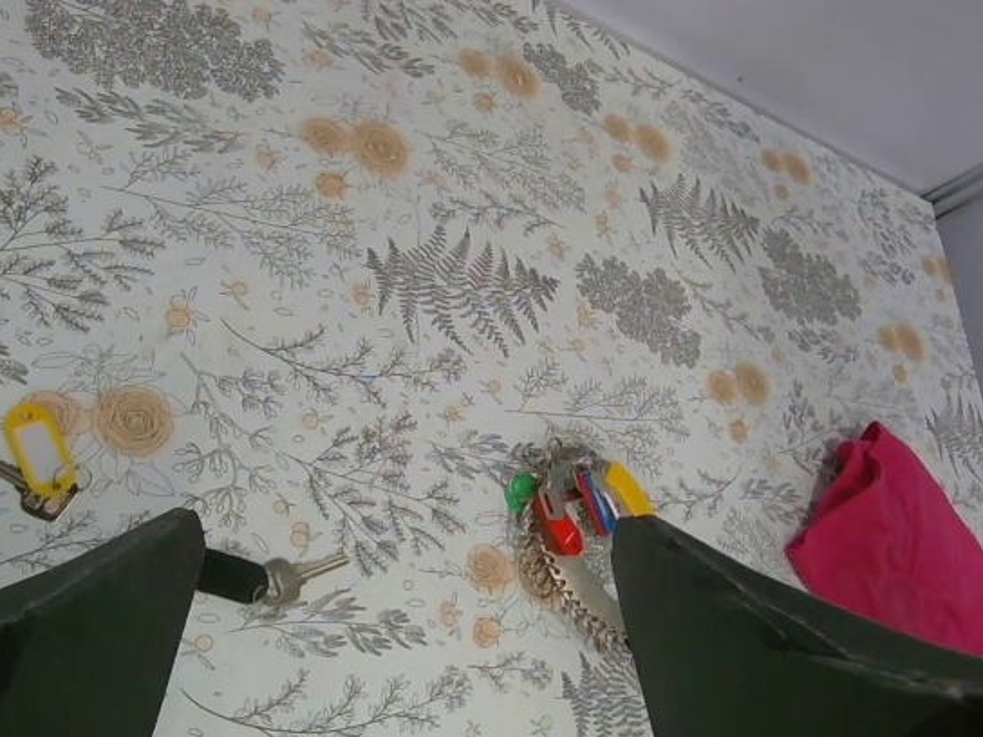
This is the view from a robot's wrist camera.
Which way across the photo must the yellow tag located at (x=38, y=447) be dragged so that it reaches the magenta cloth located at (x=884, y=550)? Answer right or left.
right
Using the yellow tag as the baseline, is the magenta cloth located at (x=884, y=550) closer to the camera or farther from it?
farther
